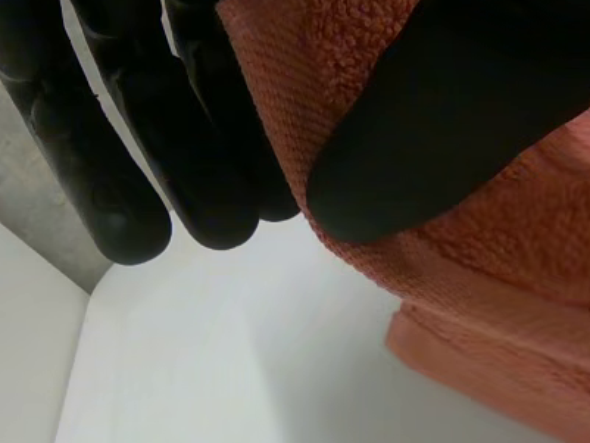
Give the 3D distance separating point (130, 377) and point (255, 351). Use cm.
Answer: That's roughly 12.4cm.
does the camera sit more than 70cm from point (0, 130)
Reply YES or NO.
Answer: NO
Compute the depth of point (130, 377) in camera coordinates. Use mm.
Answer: Its depth is about 361mm.
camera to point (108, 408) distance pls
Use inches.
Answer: 13.9in.
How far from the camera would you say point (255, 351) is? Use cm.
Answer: Point (255, 351) sits about 28.0cm away.
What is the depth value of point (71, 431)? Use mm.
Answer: The depth is 371mm.
